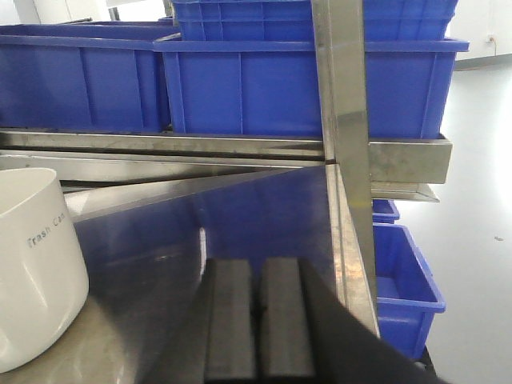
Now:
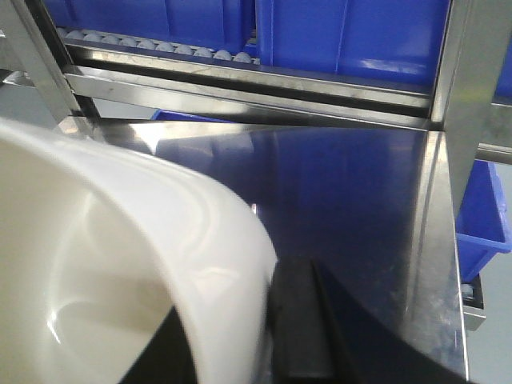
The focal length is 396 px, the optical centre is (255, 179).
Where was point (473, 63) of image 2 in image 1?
[346, 102]
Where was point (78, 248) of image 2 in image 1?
out of view
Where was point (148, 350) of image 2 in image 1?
on the gripper
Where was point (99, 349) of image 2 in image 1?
out of view
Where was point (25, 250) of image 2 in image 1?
out of view
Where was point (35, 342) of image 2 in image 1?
out of view
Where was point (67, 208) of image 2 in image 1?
out of view
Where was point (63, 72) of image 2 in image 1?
out of view
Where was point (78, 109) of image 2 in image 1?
out of view
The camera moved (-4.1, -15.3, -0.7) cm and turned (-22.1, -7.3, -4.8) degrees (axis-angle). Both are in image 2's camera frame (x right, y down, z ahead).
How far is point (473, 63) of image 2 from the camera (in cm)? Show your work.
In image 1: (346, 102)
Lens distortion: small
With the camera's turn undone = (346, 102) rotated by (22.1, 7.3, 4.8) degrees = (438, -74)
Disparity in y = -74 - 63 = -137 px
Pixels from centre = -74 - 179 = -253 px
Depth = (focal length * move down - pixels from centre * move ahead) / disparity = (396 * (-15.3) - (-253) * (-0.7)) / (-137) = (-6058.8 - 177.1) / (-137) = -6235.9 / (-137) = 45.5 cm
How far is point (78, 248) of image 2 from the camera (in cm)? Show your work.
In image 1: out of view, so can't triangulate
Estimated depth: about 17.2 cm
